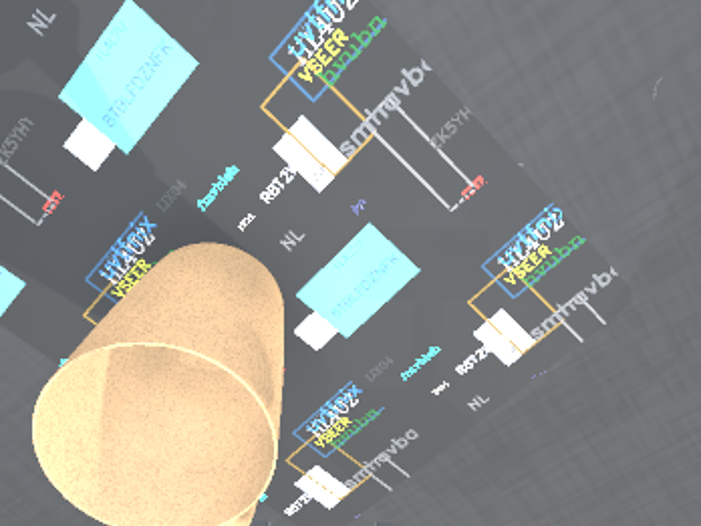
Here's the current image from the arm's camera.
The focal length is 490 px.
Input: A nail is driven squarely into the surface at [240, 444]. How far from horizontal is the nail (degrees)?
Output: 1 deg
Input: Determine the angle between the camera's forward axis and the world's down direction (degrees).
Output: 21 deg
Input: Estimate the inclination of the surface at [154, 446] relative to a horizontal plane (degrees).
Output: 89 deg
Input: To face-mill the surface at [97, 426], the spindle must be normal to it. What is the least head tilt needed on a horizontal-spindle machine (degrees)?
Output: 1 deg
